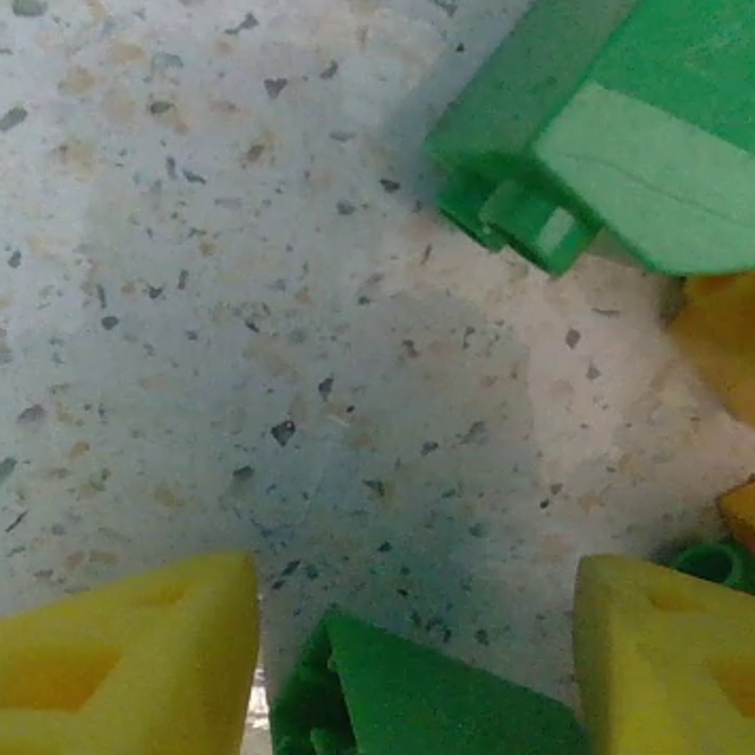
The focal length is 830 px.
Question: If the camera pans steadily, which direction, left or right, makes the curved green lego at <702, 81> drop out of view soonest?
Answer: left

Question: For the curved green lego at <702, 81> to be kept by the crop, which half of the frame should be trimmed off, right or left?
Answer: left

